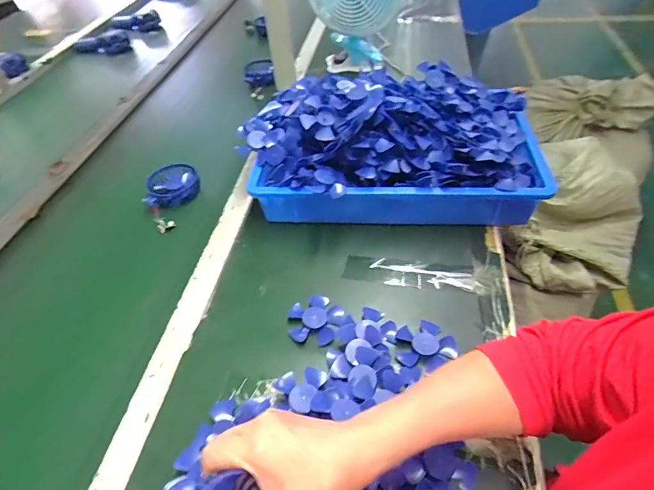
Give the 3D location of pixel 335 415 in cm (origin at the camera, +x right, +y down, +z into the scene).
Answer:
(0.8, 16.7, 38.5)

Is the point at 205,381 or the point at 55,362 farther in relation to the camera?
the point at 55,362

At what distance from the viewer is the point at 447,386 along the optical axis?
1.047ft

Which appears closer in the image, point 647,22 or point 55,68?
point 55,68

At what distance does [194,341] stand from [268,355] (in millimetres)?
98

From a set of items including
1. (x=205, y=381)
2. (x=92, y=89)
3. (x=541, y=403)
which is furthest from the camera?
(x=92, y=89)

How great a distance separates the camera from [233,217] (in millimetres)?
634

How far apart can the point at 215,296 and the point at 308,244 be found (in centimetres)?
15.3

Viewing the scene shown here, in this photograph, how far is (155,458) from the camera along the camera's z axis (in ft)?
1.317

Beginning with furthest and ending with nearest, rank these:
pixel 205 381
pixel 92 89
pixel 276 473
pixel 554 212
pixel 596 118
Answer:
pixel 92 89 > pixel 596 118 > pixel 554 212 > pixel 205 381 > pixel 276 473

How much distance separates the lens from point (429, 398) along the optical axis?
1.016 ft

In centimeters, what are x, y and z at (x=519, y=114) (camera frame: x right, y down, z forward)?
(30.1, -20.3, 61.4)

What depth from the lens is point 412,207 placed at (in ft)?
1.877

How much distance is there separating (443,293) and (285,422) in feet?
1.006

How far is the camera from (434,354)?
0.456 meters

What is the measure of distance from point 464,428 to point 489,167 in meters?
0.344

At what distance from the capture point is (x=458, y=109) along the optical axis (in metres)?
0.588

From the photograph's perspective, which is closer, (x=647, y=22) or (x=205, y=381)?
(x=205, y=381)

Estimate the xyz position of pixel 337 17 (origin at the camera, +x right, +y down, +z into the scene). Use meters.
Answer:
(0.022, -0.480, 0.829)

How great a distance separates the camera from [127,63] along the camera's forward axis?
3.923ft

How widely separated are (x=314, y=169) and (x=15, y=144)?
3.163 feet

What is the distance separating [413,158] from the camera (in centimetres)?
55.2

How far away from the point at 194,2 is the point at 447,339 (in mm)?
1544
